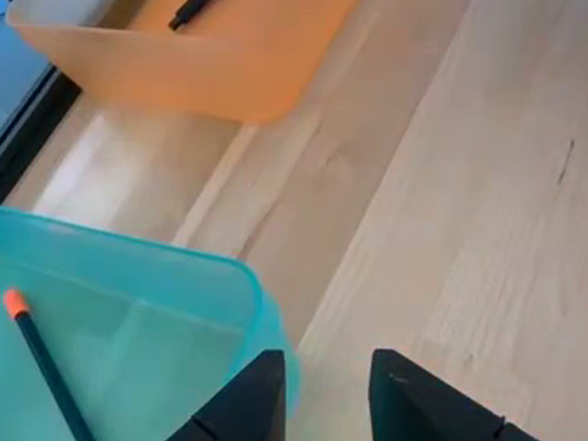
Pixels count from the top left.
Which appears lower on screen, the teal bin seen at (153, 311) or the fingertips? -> the fingertips
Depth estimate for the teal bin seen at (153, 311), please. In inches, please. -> 11.1 inches
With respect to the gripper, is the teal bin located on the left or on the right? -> left
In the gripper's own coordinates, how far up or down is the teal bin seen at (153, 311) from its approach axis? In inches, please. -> down: 2.0 inches
